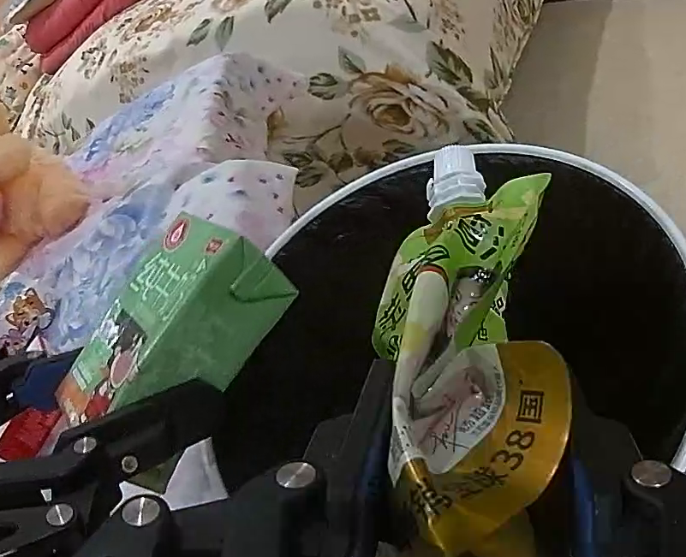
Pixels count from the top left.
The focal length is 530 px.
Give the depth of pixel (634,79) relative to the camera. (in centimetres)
Approximately 95.5 centimetres.

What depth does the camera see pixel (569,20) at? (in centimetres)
Depth: 120.0 centimetres.

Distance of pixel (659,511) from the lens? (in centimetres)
Somewhere near 6.3 centimetres.

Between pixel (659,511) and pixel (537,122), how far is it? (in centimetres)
Roughly 107.1 centimetres.

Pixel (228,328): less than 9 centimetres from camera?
no

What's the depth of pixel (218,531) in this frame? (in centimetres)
Its depth is about 7.8 centimetres.

